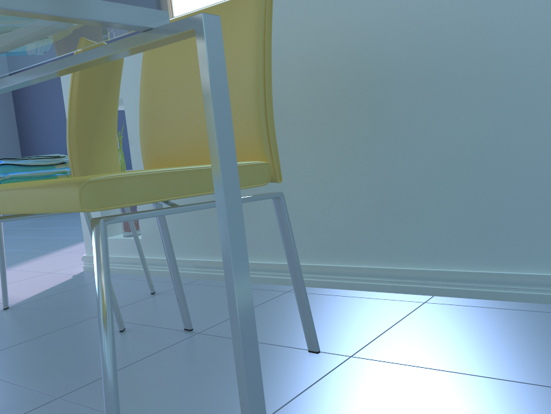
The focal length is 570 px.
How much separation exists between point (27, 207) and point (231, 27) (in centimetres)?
51

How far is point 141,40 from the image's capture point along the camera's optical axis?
711 mm

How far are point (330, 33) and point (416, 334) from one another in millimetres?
773

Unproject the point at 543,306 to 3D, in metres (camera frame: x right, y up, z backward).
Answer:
(0.56, -0.21, -1.21)

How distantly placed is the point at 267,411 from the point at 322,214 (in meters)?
0.75

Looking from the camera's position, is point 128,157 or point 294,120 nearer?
point 294,120

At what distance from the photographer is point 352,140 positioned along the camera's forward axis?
1.45 metres

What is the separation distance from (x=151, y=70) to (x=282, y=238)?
1.50 feet

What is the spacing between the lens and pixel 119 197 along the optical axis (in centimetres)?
72

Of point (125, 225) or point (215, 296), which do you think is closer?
point (215, 296)

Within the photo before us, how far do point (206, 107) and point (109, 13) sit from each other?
0.50ft

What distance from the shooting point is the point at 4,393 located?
1035 millimetres

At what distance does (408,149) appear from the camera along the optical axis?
1362 mm

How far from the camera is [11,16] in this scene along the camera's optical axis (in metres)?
0.66

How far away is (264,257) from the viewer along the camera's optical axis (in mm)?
1672

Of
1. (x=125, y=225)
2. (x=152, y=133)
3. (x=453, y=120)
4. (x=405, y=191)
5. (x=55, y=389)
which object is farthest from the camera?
(x=125, y=225)

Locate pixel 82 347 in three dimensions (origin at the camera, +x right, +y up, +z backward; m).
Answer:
(-0.43, -0.31, -1.26)

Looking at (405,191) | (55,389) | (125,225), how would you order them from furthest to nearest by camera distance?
(125,225)
(405,191)
(55,389)

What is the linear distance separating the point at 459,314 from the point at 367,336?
8.7 inches

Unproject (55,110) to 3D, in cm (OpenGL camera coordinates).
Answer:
(-230, 101, -589)

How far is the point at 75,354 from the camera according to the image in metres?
1.22

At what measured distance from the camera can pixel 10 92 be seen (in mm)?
6332

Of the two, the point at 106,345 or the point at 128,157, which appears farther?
the point at 128,157
